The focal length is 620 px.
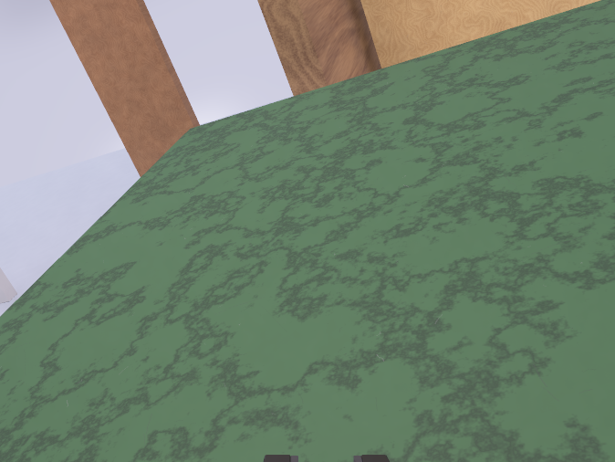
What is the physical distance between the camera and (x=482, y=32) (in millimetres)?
1404

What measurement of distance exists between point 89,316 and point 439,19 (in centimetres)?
111.5

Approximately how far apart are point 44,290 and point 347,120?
428 millimetres

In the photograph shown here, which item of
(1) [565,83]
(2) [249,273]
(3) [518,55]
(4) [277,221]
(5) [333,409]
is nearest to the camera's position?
(5) [333,409]

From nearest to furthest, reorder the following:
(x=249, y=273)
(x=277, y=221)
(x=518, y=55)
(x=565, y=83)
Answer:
(x=249, y=273) < (x=277, y=221) < (x=565, y=83) < (x=518, y=55)

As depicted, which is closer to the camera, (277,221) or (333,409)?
(333,409)

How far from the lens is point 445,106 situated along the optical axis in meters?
0.741

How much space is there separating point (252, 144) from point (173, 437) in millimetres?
572

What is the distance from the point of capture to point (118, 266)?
666mm

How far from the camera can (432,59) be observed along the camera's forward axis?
0.949 metres

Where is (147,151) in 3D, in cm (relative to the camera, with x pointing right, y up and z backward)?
(-56.8, 28.3, -221.2)

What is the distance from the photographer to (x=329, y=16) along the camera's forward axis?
1253mm

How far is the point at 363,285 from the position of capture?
0.457 m

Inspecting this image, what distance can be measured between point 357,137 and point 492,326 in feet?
1.403

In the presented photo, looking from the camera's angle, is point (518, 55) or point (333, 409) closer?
point (333, 409)

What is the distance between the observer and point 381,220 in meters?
0.539

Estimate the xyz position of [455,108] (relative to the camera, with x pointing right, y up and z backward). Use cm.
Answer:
(17.1, 14.1, -72.2)

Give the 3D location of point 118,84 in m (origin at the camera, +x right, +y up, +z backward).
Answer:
(-0.639, 0.494, -2.106)

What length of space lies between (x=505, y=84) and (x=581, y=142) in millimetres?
223

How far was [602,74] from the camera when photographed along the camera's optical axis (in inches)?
25.68

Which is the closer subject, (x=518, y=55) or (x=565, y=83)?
(x=565, y=83)

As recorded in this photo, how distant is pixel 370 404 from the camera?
0.346m

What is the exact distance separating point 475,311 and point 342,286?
0.371 feet
